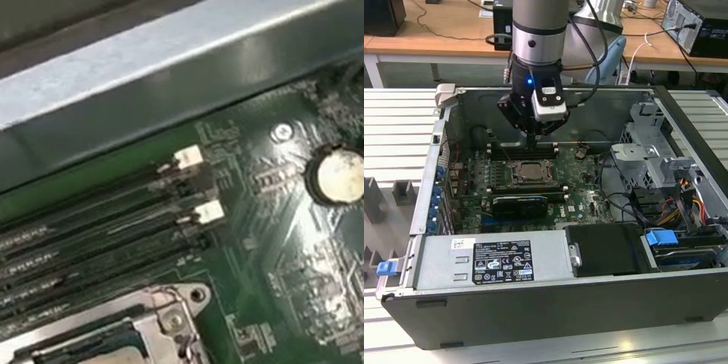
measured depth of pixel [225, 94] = 21.7 centimeters.
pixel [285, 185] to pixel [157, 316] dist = 7.0 centimeters.
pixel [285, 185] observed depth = 24.1 centimeters.
